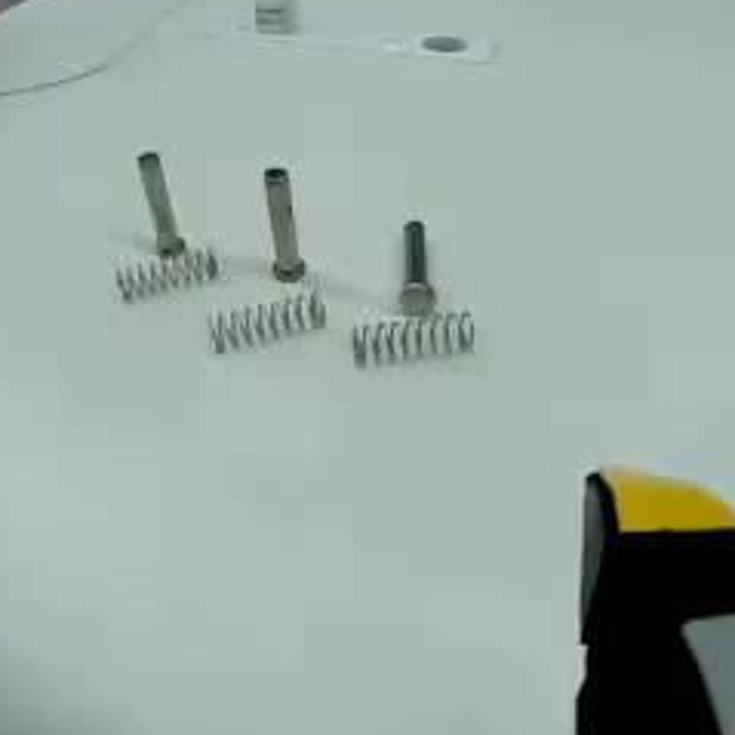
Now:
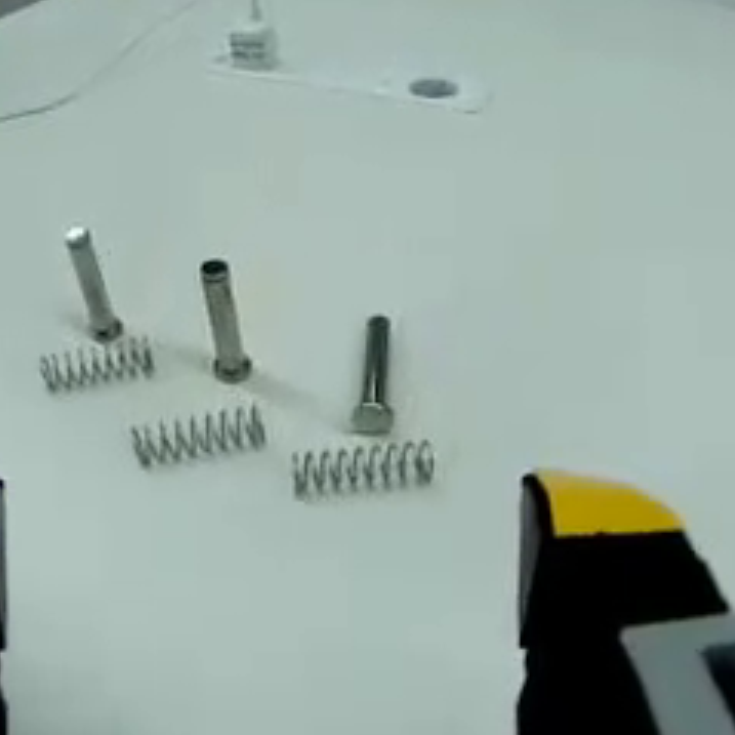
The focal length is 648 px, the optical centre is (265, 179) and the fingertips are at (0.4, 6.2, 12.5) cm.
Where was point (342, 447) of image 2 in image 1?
[395, 320]
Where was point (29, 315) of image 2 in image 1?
[95, 241]
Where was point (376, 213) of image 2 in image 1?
[402, 146]
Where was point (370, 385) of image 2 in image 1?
[413, 272]
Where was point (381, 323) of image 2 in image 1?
[417, 227]
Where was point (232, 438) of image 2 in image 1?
[296, 320]
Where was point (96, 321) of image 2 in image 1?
[162, 238]
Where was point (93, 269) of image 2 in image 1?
[160, 187]
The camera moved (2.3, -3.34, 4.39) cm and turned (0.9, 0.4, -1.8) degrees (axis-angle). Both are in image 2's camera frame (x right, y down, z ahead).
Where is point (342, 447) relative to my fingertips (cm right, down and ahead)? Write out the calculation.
Match in image 1: (395, 320)
Lens distortion: too large to triangulate
Estimated depth ≈ 23.6 cm
Right of the camera ≈ 3.0 cm
Down from the camera ≈ 10.5 cm
From the fingertips = (right, down, depth) - fingertips = (3.0, 10.5, 23.6) - (0.4, 6.2, 12.5) = (2.6, 4.3, 11.1) cm
Is that point where the fingertips would close? no
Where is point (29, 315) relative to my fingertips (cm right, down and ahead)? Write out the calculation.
Match in image 1: (95, 241)
Lens distortion: too large to triangulate
Estimated depth ≈ 32.3 cm
Right of the camera ≈ -12.6 cm
Down from the camera ≈ 7.2 cm
From the fingertips = (right, down, depth) - fingertips = (-12.6, 7.2, 32.3) - (0.4, 6.2, 12.5) = (-13.0, 1.0, 19.8) cm
Is that point where the fingertips would close? no
